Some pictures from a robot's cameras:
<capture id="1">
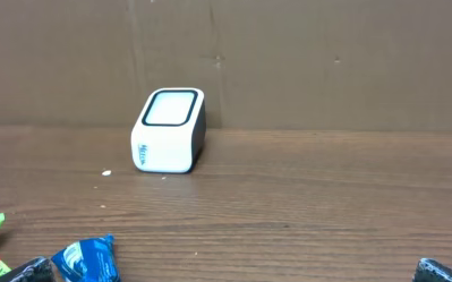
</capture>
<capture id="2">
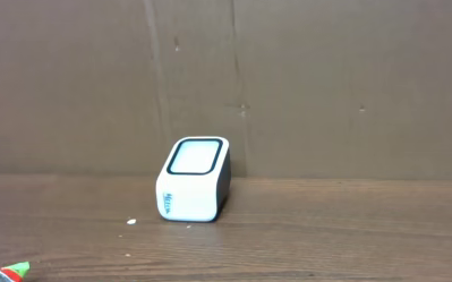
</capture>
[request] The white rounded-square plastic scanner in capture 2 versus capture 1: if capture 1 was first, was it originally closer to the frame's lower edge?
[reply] No.
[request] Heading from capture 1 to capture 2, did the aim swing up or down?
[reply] Up.
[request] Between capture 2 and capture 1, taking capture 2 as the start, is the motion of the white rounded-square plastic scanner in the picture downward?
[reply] No.
